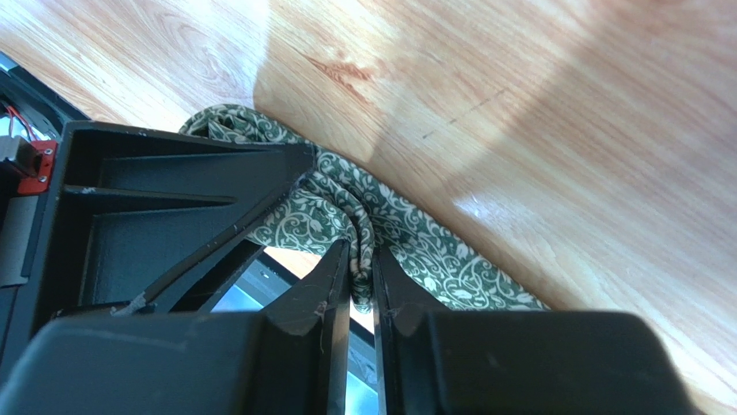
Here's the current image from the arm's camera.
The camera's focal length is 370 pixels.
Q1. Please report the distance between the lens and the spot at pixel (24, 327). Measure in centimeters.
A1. About 9.2 centimeters

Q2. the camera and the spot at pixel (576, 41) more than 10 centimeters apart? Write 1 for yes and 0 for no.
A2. 0

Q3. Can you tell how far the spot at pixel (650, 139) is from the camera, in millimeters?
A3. About 79 millimeters

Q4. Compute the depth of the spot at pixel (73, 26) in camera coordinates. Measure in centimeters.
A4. About 19.8 centimeters

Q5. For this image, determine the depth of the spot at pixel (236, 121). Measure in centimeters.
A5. About 15.1 centimeters

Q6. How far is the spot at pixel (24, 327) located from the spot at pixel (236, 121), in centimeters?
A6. About 9.4 centimeters

